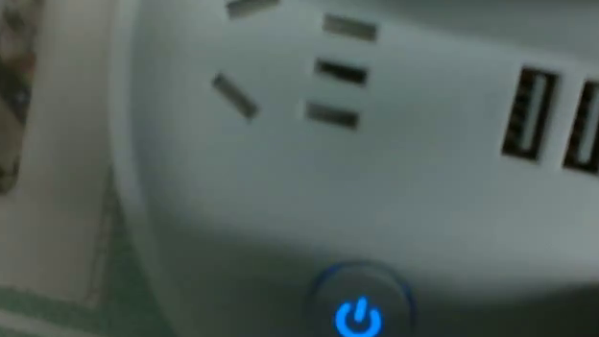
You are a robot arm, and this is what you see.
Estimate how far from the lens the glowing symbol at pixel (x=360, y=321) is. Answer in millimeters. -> 127
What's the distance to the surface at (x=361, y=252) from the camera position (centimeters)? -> 12.6
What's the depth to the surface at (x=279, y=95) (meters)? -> 0.124
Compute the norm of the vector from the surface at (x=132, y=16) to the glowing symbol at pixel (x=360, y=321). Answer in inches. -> 2.2
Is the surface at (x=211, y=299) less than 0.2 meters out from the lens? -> Yep
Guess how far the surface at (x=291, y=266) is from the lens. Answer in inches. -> 5.1
